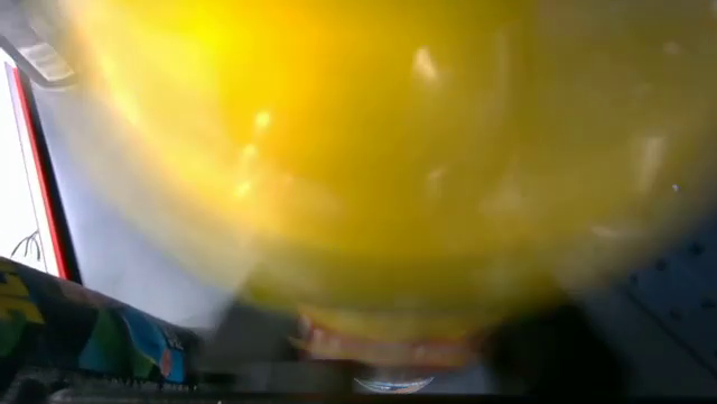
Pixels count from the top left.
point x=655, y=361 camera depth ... 20.0 cm
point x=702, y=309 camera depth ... 18.4 cm
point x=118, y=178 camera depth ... 29.2 cm
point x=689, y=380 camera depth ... 19.5 cm
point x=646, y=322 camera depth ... 21.0 cm
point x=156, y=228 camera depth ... 26.5 cm
